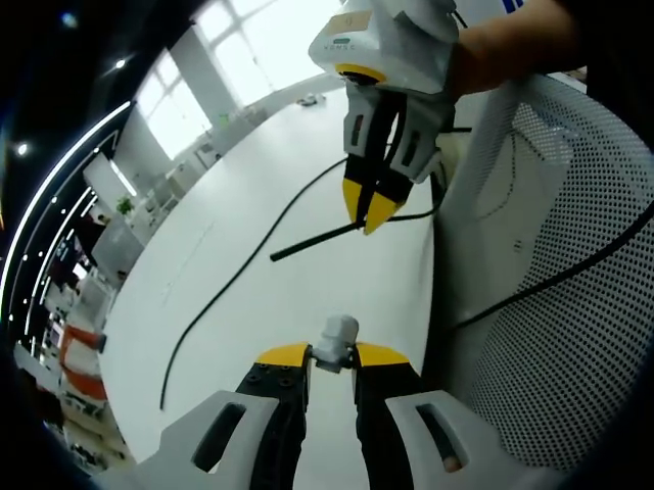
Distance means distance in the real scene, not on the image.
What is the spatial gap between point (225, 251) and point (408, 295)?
383 mm

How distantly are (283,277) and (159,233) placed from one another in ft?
2.81

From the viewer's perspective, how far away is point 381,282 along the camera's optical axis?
264mm

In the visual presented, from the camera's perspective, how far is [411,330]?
0.694 ft

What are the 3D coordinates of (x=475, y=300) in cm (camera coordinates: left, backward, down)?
(-15.3, -18.6, 5.7)

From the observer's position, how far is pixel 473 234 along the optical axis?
212 mm

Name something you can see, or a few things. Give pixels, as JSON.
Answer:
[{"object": "small white-grey cable gland", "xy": [335, 340]}, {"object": "mesh chair seat", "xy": [552, 306]}]

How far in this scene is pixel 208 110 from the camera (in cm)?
208.4

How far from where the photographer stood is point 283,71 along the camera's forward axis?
1.71 metres

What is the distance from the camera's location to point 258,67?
1.68 meters

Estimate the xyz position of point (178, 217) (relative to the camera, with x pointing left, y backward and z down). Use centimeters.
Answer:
(66.0, -76.6, -12.5)

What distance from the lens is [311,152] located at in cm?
60.9

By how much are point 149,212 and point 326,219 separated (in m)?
3.03

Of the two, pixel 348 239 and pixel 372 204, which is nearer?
pixel 372 204

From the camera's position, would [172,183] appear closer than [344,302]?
No

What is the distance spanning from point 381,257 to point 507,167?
0.642ft

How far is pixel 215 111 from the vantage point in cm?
209.7

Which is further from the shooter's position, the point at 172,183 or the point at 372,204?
the point at 172,183
